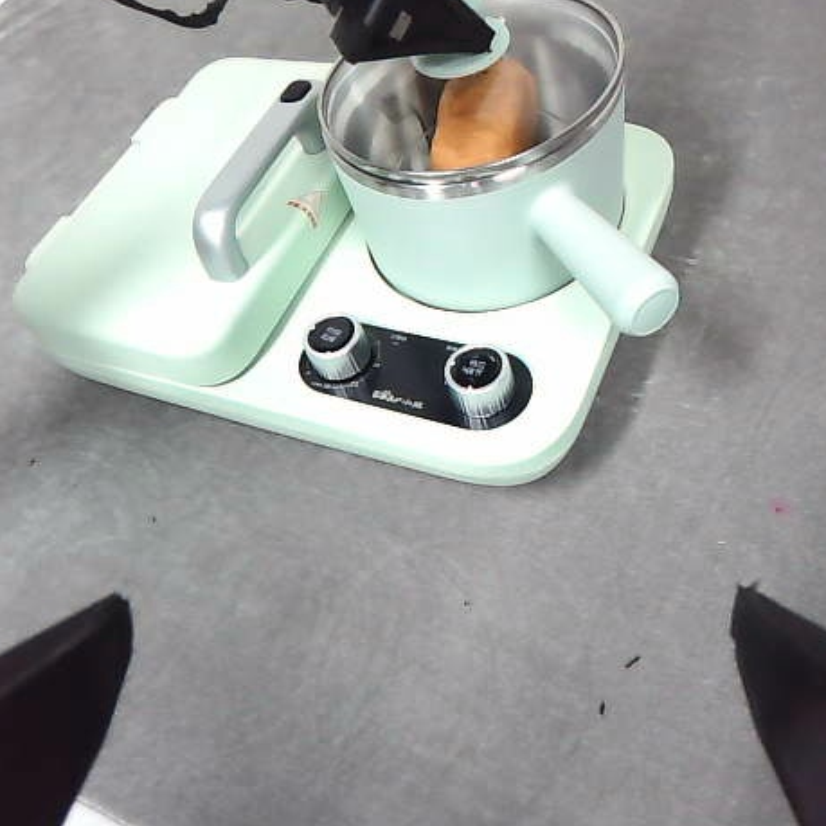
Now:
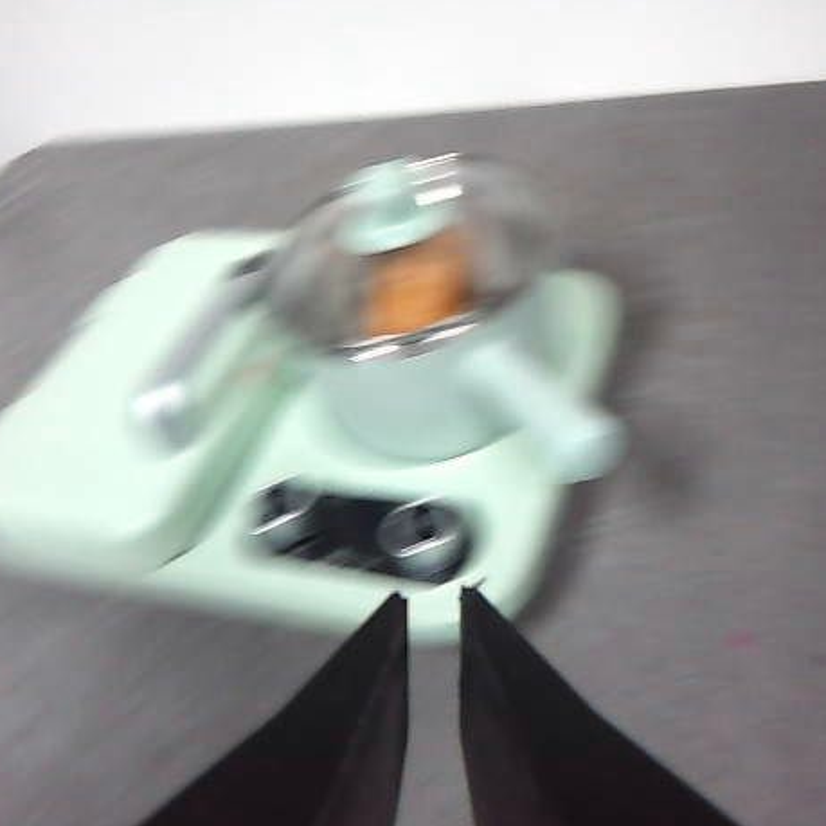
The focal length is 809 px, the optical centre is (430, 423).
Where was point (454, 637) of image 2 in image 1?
[492, 482]
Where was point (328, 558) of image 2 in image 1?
[374, 397]
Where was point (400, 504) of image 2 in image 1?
[449, 350]
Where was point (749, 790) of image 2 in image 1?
hidden
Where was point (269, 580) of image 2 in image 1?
[321, 408]
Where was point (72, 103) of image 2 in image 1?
out of view
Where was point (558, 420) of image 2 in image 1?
[623, 273]
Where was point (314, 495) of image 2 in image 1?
[366, 332]
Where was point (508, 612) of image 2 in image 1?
[547, 462]
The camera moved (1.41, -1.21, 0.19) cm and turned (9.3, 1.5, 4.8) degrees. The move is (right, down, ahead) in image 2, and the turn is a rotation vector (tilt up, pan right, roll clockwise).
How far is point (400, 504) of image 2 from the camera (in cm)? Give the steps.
Same point in image 1: (449, 350)
Lens distortion: small
Corrected for the turn = (449, 350) rotated by (-9.3, -1.5, -4.8) degrees = (427, 481)
Shift in x = 427 − 400 = 27 px
Pixels from centre = 427 − 430 = -3 px
Depth = (focal length × move right − pixels from centre × move ahead) ÷ shift = (809 × 1.41 − (-3) × 0.19) ÷ 27 = (1140.69 − (-0.57)) ÷ 27 = 1141.26 ÷ 27 = 42.3 cm
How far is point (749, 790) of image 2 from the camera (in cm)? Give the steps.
Same point in image 1: hidden, so can't triangulate
Estimated depth ≈ 35.1 cm
